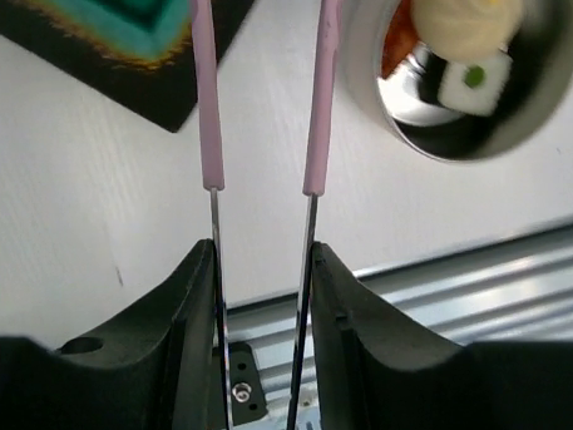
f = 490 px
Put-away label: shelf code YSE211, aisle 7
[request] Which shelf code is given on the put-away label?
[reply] YSE211
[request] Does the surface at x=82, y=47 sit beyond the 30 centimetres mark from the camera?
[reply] No
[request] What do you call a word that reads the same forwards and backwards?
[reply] A palindrome
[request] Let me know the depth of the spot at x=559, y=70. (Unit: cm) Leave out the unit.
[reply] 26.8
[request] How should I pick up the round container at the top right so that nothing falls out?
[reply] Keep it level and lift gently
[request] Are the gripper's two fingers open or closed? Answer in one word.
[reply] Open
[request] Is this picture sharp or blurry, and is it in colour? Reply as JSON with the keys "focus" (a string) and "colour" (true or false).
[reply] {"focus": "blurry", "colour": true}
